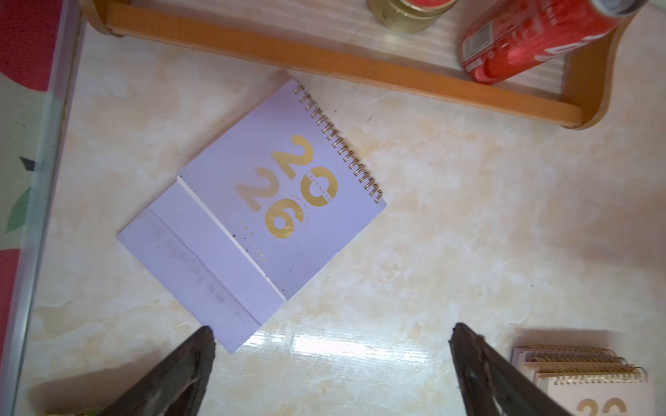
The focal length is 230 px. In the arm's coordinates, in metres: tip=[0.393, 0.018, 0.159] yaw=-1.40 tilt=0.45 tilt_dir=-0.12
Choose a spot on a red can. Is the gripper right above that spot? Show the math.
Red can: pixel (523, 32)
Spot straight below the gripper: (310, 253)
Gap right in the image ≈ 0.166 m
Gap up in the image ≈ 0.173 m
Image right, in the arm's axes = (cos(yaw), sin(yaw)) = (cos(-1.40), sin(-1.40)) = (0.170, -0.985)
Image up, in the arm's axes = (-sin(yaw), cos(yaw)) = (0.985, 0.170)
Move = gap right × image right + gap up × image up = 0.166 × (0.170, -0.985) + 0.173 × (0.985, 0.170) = (0.199, -0.134) m
Target = tip + move = (0.393, 0.018) + (0.199, -0.134) = (0.592, -0.116) m
Distance to move = √(0.199² + (-0.134)²) = 0.240 m
Lined up (within 0.02 m)? 0.240 ≥ 0.02, so no
